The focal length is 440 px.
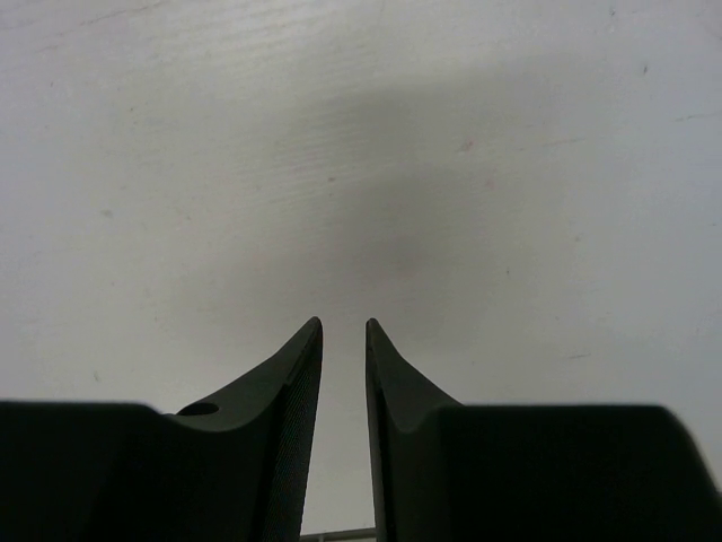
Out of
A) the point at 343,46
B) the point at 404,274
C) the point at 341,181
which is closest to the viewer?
the point at 343,46

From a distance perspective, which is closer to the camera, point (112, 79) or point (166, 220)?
point (112, 79)

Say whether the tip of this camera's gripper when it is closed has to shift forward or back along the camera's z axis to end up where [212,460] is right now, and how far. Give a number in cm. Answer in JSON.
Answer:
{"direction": "back", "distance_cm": 10.3}

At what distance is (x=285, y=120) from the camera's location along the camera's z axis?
0.647ft

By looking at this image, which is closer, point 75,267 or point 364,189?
point 364,189

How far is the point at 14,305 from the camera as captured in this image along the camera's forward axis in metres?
0.253

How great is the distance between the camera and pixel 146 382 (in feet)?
0.928

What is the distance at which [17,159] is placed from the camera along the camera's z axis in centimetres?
20.8

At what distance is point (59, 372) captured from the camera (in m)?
0.279

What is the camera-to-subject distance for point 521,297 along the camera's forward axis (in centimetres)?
24.5

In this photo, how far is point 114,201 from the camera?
8.61 inches

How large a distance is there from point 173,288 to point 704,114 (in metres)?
0.273

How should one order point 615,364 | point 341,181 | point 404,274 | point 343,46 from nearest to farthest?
point 343,46 < point 341,181 < point 404,274 < point 615,364

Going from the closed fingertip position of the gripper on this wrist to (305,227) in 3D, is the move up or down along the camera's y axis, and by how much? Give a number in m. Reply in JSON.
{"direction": "up", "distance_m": 0.042}

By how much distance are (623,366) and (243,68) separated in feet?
0.883

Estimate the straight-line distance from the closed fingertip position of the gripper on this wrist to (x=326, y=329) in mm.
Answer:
111

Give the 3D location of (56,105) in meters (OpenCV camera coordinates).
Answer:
(-0.136, -0.077, 0.195)

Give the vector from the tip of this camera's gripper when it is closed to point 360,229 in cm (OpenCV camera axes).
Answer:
(0.6, -4.1, 7.5)

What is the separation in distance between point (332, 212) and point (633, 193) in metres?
0.147

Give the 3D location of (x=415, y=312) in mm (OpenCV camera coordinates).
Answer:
(31, 19, 251)

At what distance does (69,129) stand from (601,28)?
0.770ft

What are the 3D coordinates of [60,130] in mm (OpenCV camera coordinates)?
(-138, -68, 201)

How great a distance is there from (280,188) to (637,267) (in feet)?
0.628

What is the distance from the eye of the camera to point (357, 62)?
7.28 inches

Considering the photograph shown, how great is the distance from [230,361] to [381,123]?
0.552ft

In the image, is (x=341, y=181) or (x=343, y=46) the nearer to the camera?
(x=343, y=46)

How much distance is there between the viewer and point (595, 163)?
205mm
